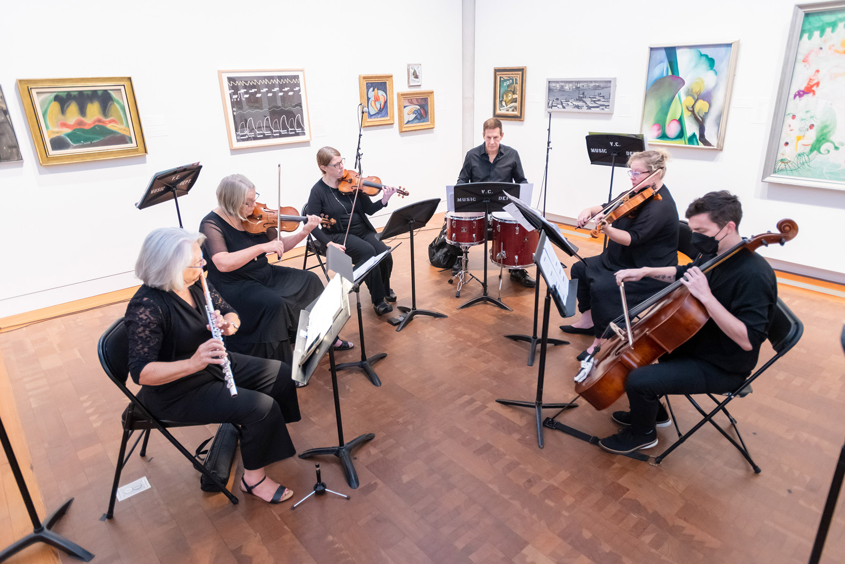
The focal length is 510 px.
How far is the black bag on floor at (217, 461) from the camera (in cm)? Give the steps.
Opposite edges: (229, 423), (210, 491)
Actual span ≈ 39.8 cm
Span in pixels = sqrt((229 - 210)^2 + (491 - 423)^2) = 71 px
Depth = focal length * actual span / span in pixels = 510 * 39.8 / 71 = 285.9 cm
